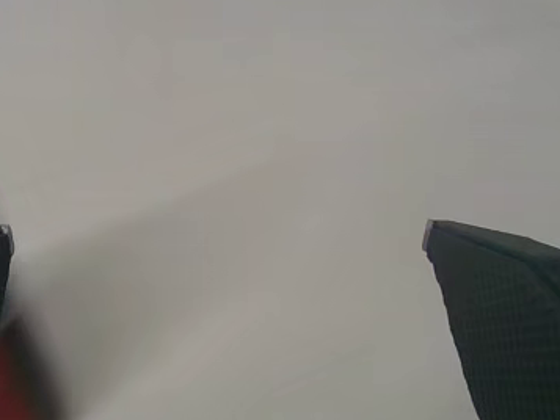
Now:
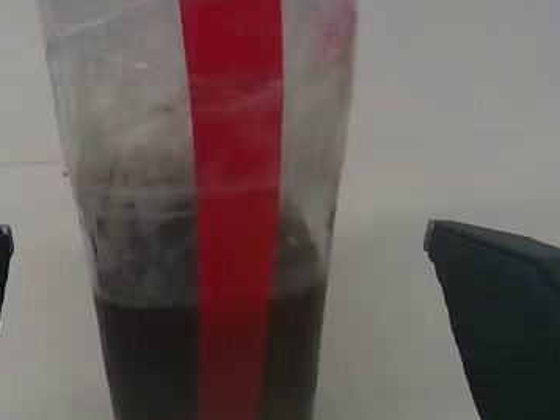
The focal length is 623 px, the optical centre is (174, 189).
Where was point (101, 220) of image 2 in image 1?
out of view
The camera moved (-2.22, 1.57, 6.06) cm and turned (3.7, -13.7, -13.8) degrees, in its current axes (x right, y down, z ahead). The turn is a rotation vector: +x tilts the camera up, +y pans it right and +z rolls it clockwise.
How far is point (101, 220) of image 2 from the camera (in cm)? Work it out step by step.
Match in image 1: out of view, so can't triangulate
Depth by eye ~ 10.1 cm
